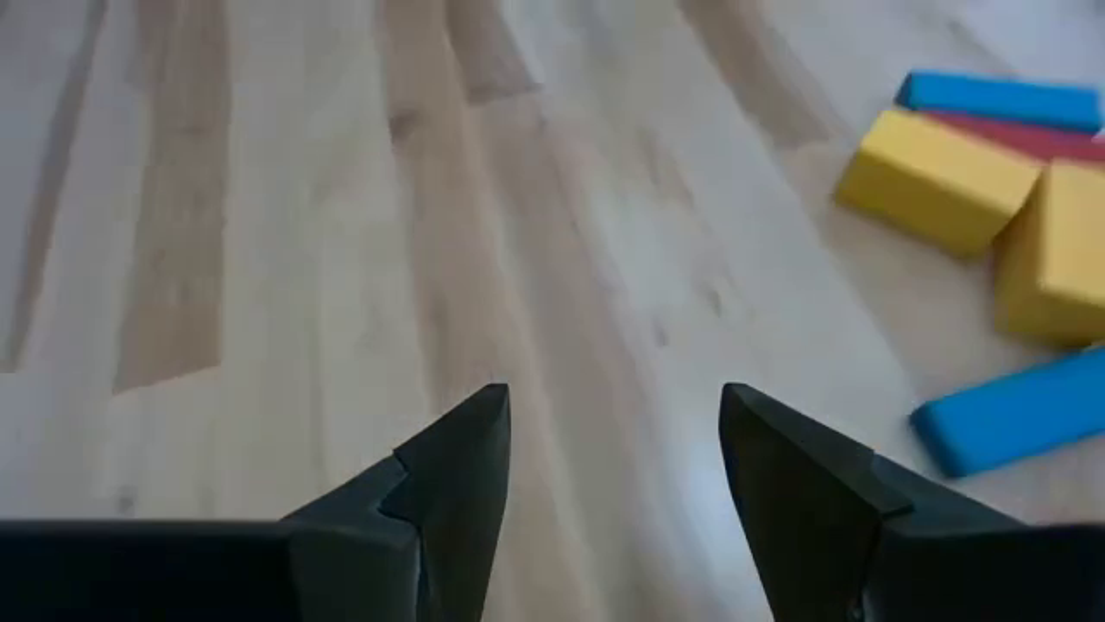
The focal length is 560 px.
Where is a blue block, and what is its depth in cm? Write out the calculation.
Position in the image: (995, 424)
Endpoints: (1005, 377), (1030, 456)
Span in pixels = √((1030 − 1005)² + (456 − 377)²) = 83 px
Actual span ≈ 2.6 cm
Depth = focal length × actual span / span in pixels = 560 × 2.6 / 83 = 17.5 cm
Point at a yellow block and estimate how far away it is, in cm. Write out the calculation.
Position in the image: (941, 182)
Endpoints: (915, 232), (960, 131)
Span in pixels = √((960 − 915)² + (232 − 131)²) = 111 px
Actual span ≈ 4.2 cm
Depth = focal length × actual span / span in pixels = 560 × 4.2 / 111 = 21.2 cm
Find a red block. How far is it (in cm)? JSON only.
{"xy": [1045, 144], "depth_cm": 23.5}
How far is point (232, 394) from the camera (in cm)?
22.8
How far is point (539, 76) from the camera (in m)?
0.306
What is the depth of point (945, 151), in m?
0.219
